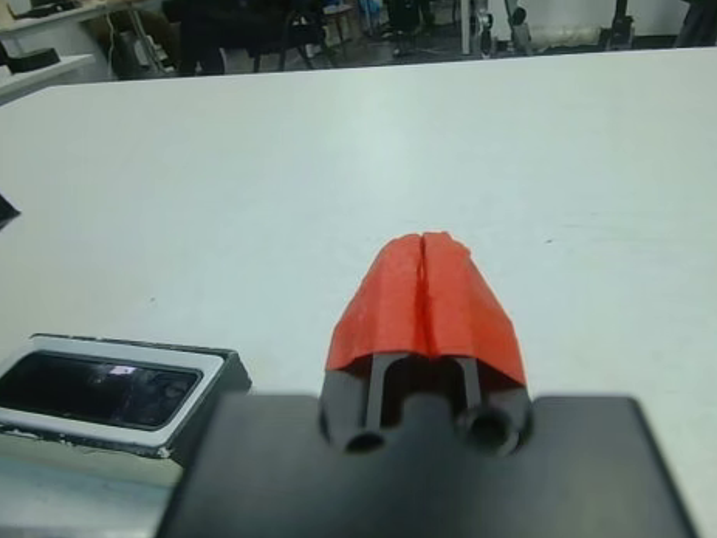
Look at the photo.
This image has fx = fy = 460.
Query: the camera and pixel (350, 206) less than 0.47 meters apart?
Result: yes
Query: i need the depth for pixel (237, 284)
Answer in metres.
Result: 0.276 meters
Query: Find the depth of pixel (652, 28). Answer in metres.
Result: 2.524 meters
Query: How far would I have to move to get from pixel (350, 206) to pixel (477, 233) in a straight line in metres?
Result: 0.102 meters
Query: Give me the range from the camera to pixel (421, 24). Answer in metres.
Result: 3.377 meters
